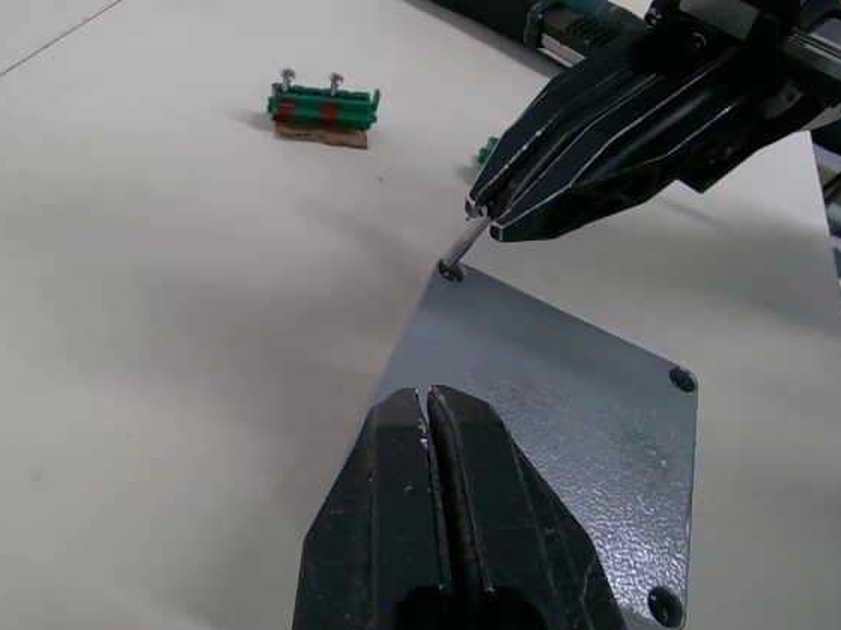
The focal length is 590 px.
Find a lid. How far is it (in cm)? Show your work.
Position in the image: (564, 436)
Edge pixels: (427, 290), (689, 532)
Span in pixels = sqrt((689 - 427)**2 + (532 - 290)**2) = 357 px
Actual span ~ 8.1 cm
Depth = focal length * actual span / span in pixels = 590 * 8.1 / 357 = 13.4 cm
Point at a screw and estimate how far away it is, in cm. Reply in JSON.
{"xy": [462, 247], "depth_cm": 14.9}
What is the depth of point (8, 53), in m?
0.249
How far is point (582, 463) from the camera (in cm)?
13.2
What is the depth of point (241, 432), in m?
0.174
